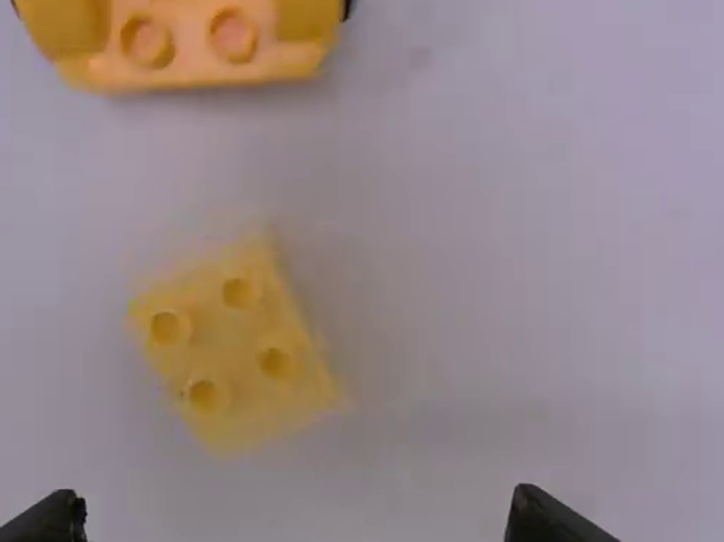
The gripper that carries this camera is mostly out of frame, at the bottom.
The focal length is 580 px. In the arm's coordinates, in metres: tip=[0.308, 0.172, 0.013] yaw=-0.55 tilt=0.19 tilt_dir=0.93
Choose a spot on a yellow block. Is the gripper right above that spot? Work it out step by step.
Yellow block: at (222, 327)
Going straight down, the gripper lands at: (295, 434)
Gap right in the picture ≈ -0.013 m
Gap up in the picture ≈ 0.026 m
Picture right, in the arm's axes = (cos(yaw), sin(yaw)) = (cos(-0.55), sin(-0.55)) = (0.853, -0.523)
Picture up, in the arm's axes = (-sin(yaw), cos(yaw)) = (0.523, 0.853)
Move = gap right × picture right + gap up × picture up = -0.013 × (0.853, -0.523) + 0.026 × (0.523, 0.853) = (0.003, 0.029) m
New position = tip + move = (0.308, 0.172) + (0.003, 0.029) = (0.311, 0.201) m
Length of the move = √(0.003² + 0.029²) = 0.029 m
Lined up (within 0.02 m)? 0.029 ≥ 0.02, so no
